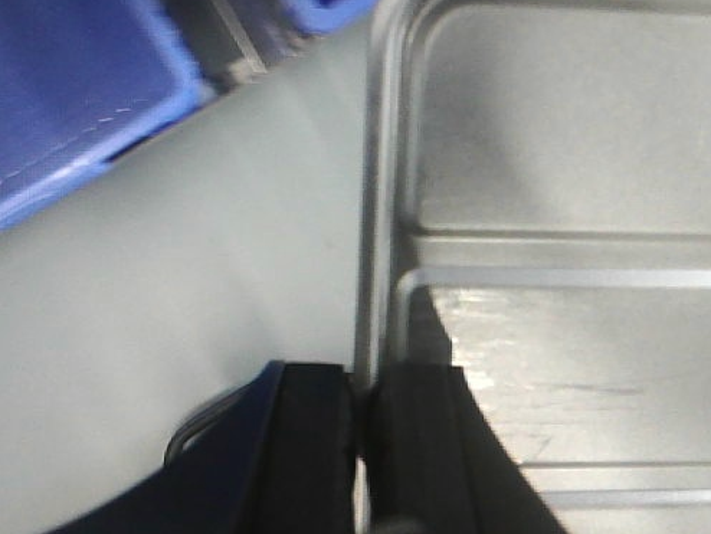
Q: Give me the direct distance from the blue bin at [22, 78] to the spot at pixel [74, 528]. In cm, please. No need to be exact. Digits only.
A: 81
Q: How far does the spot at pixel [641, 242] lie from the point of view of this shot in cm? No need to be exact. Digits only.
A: 14
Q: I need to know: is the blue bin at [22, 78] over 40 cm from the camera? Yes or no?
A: yes
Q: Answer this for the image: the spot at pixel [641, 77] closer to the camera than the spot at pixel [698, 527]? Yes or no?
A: yes
